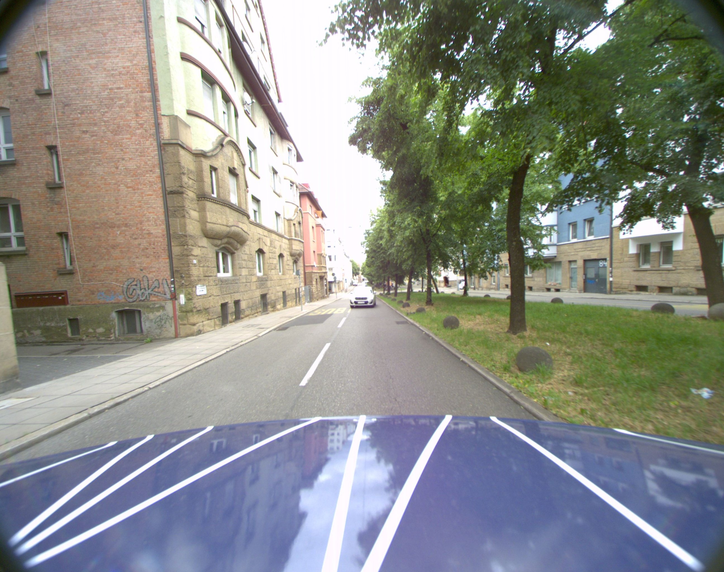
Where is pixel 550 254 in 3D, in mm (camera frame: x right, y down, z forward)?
(17844, -3263, 24207)

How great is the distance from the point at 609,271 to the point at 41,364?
3005 centimetres

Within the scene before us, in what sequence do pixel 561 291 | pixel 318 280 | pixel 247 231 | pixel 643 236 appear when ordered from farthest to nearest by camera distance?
pixel 318 280
pixel 561 291
pixel 643 236
pixel 247 231

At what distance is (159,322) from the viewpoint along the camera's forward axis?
30.8 ft

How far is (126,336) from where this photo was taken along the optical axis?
9.81 meters

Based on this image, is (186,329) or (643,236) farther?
(643,236)

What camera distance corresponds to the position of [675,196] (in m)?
6.29

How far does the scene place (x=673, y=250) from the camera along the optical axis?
49.9 feet

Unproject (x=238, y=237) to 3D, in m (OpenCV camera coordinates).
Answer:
(-5.96, -2.46, 12.16)

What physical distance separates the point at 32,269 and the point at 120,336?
3.85m

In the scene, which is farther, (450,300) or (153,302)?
(450,300)

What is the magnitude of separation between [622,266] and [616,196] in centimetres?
2056

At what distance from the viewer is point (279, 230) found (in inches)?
808

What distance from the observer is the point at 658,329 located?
5.81 m

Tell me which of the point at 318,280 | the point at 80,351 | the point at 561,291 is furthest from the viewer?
the point at 318,280

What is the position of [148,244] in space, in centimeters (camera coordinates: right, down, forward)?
(-784, -162, 927)

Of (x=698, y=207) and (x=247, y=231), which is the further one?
(x=247, y=231)

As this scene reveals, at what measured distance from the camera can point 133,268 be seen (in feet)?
30.6

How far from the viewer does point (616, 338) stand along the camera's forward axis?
506 centimetres

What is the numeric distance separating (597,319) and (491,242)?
870 cm

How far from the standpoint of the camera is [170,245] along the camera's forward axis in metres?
9.18

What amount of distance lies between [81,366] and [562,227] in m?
31.7

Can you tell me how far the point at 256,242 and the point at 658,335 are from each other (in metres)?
16.5
